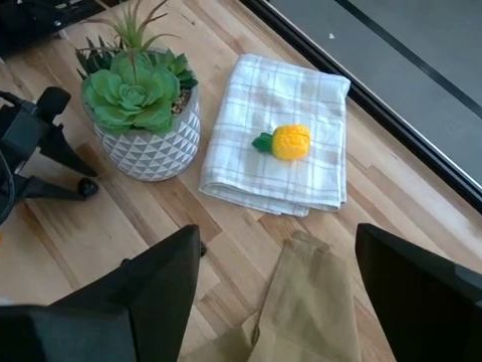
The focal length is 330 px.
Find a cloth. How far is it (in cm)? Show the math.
Position in the image: (279, 95)
Opposite edges: (216, 123), (344, 154)
Size in the image = √((344 - 216)² + (154 - 123)²) = 132 px
Real size ≈ 20.0 cm
Distance from the camera = focal length × real size / size in the image = 330 × 20.0 / 132 = 50.0 cm
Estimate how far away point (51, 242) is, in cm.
41.1
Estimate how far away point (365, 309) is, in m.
0.420
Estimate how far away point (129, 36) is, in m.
0.354
